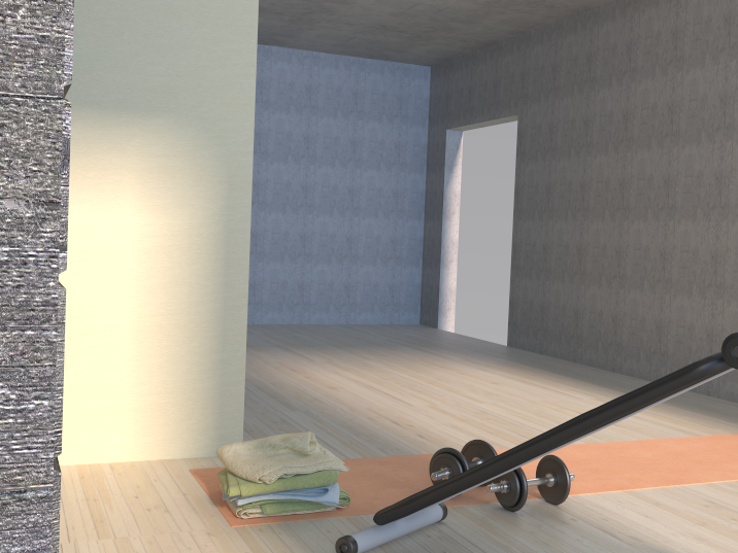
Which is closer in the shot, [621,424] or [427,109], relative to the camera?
[621,424]

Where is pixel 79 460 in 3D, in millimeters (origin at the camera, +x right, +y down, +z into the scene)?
(-1106, 708, 3576)

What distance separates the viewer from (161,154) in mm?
3621

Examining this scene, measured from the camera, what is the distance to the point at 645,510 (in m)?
3.17

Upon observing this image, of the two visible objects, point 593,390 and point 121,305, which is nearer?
point 121,305

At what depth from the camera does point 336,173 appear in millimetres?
9427

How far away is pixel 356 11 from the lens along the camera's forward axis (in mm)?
7539

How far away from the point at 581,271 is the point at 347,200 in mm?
3162

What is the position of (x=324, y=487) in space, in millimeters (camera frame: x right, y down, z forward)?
(-145, 690, 2998)

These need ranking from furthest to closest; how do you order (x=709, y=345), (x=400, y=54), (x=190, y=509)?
(x=400, y=54) > (x=709, y=345) > (x=190, y=509)

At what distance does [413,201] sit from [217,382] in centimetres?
623

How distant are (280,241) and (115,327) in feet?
18.7

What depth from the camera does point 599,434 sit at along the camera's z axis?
444 cm

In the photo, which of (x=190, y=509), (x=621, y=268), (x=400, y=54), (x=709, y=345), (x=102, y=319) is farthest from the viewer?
(x=400, y=54)

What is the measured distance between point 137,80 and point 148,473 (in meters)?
1.50

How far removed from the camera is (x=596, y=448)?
4.11 m

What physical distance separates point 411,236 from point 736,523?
6.90 m

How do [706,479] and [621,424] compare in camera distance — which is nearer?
[706,479]

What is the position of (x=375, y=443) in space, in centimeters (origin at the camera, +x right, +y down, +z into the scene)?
(3, 75, 409)

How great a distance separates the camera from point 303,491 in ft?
9.82

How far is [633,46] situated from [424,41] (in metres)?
2.50

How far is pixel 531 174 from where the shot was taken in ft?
25.6

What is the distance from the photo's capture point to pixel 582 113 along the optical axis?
23.3ft
